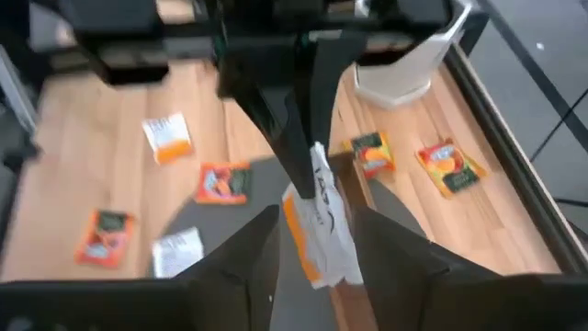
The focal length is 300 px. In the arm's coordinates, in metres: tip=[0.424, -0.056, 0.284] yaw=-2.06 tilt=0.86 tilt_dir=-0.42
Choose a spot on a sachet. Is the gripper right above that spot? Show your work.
Sachet: pixel (321, 225)
Spot straight below the gripper: (319, 245)
Error right in the image ~ 0.001 m
Error up in the image ~ 0.009 m
Image right, in the arm's axes = (cos(yaw), sin(yaw)) = (cos(-2.06), sin(-2.06)) = (-0.470, -0.883)
Image up, in the arm's axes = (-sin(yaw), cos(yaw)) = (0.883, -0.470)
Move = error right * image right + error up * image up = 0.001 * (-0.470, -0.883) + 0.009 * (0.883, -0.470) = (0.007, -0.005) m
New position = tip + move = (0.424, -0.056) + (0.007, -0.005) = (0.431, -0.061) m
Distance to move = sqrt(0.007**2 + (-0.005)**2) = 0.009 m
Lined up (within 0.02 m)? 0.009 < 0.02, so yes
